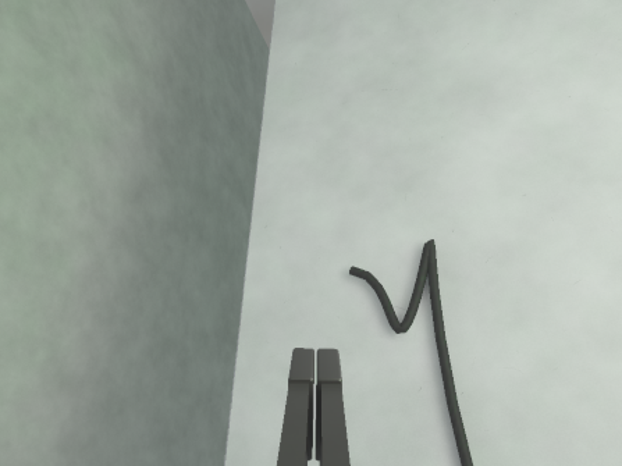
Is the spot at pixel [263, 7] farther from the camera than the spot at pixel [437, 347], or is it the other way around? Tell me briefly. The spot at pixel [263, 7] is more distant.
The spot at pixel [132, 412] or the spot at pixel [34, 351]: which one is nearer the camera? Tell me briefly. the spot at pixel [34, 351]
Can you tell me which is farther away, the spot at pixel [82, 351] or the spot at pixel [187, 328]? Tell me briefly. I'd go with the spot at pixel [187, 328].
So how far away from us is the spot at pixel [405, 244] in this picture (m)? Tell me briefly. It's 0.331 m away.
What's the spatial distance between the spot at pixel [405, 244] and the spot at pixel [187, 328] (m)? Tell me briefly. Around 0.685 m, point to point.
